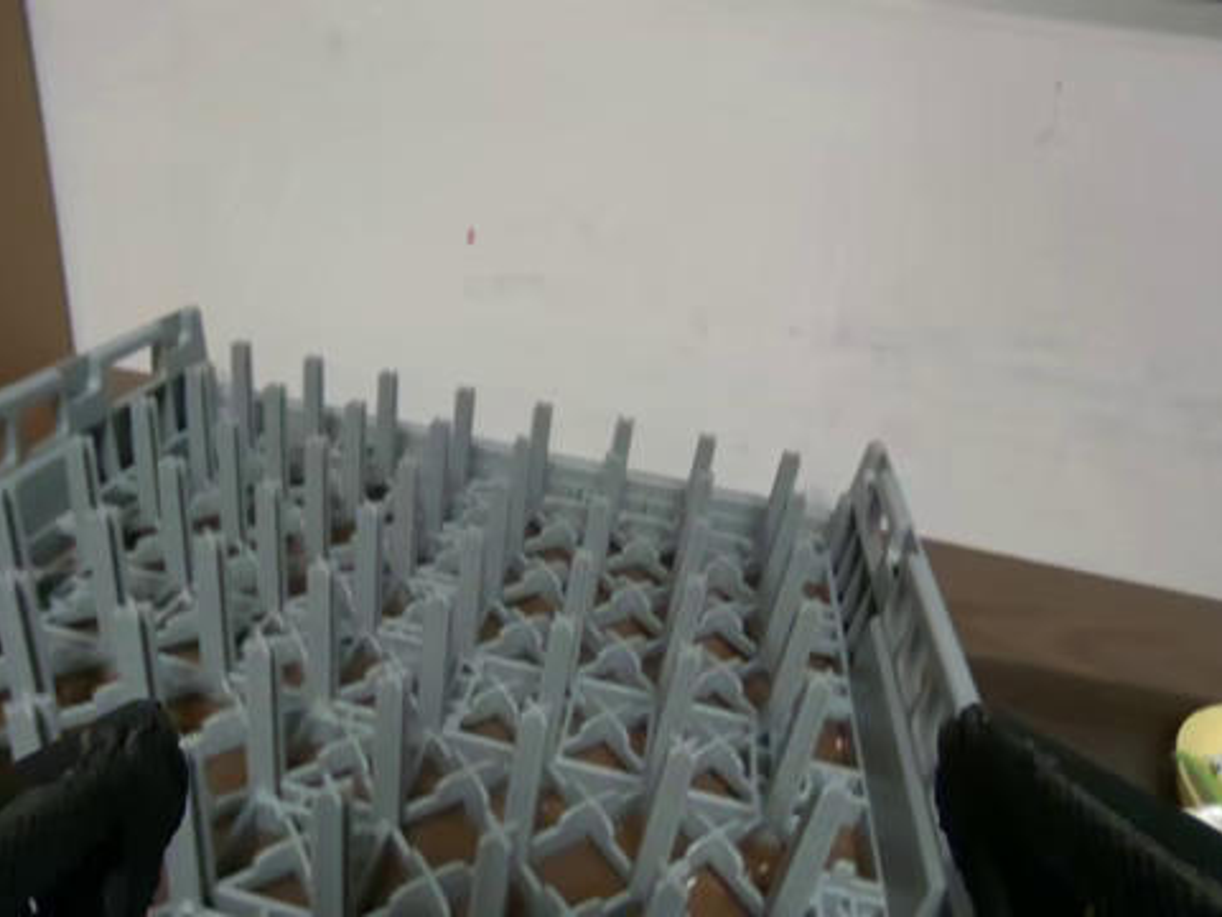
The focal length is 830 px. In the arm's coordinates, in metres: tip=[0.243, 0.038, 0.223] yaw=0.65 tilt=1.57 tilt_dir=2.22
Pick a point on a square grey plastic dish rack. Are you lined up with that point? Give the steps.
Square grey plastic dish rack: pixel (469, 762)
Where the gripper would land if it went straight down: below the picture
Error right in the picture ≈ -0.006 m
Error up in the picture ≈ 0.205 m
Picture right, in the arm's axes = (cos(yaw), sin(yaw)) = (cos(0.65), sin(0.65)) = (0.796, 0.605)
Picture up, in the arm's axes = (-sin(yaw), cos(yaw)) = (-0.605, 0.796)
Move = error right × picture right + error up × picture up = -0.006 × (0.796, 0.605) + 0.205 × (-0.605, 0.796) = (-0.129, 0.160) m
New position = tip + move = (0.243, 0.038) + (-0.129, 0.160) = (0.114, 0.198) m
Length of the move = √((-0.129)² + 0.160²) = 0.206 m
Lined up (within 0.02 m)? 0.206 ≥ 0.02, so no
